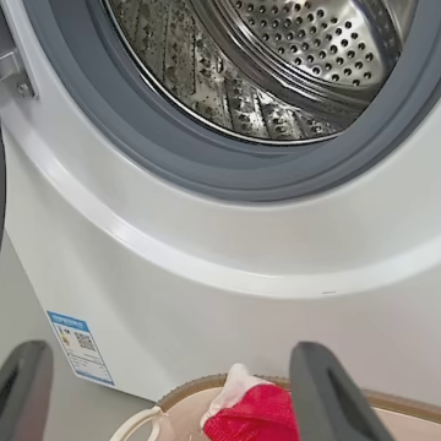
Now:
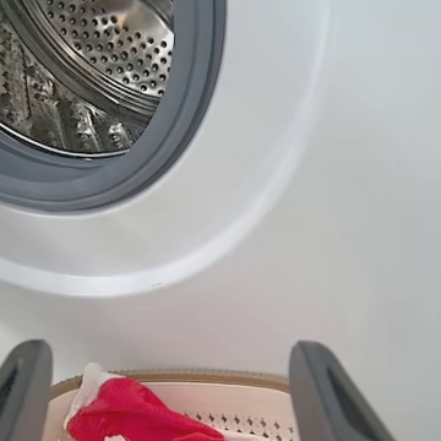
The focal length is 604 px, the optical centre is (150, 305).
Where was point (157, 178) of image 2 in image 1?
[353, 177]
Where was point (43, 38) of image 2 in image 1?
[216, 10]
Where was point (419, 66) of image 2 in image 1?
out of view
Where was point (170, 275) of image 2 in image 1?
[348, 284]
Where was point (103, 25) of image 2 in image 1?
[284, 0]
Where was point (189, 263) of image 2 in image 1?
[372, 275]
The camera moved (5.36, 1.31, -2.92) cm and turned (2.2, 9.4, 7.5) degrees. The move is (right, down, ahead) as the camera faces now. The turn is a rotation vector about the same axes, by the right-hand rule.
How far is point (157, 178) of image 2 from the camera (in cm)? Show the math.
Same point in image 1: (353, 177)
Lens distortion: small
With the camera's turn undone = (353, 177) rotated by (-2.2, -9.4, -7.5) degrees = (231, 187)
Parallax in x = 231 - 157 = 74 px
Pixels from centre = 231 - 150 = 81 px
Depth = (focal length · move right - pixels from centre · move ahead) / parallax = (604 · 5.36 - 81 · (-2.92)) / 74 = (3237.44 - (-236.52)) / 74 = 3473.96 / 74 = 46.9 cm
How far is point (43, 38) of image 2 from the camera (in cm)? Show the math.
Same point in image 1: (216, 10)
Lens distortion: small
With the camera's turn undone = (216, 10) rotated by (-2.2, -9.4, -7.5) degrees = (80, 38)
Parallax in x = 80 - 43 = 37 px
Pixels from centre = 80 - 150 = -70 px
Depth = (focal length · move right - pixels from centre · move ahead) / parallax = (604 · 5.36 - (-70) · (-2.92)) / 37 = (3237.44 - 204.4) / 37 = 3033.04 / 37 = 82.0 cm
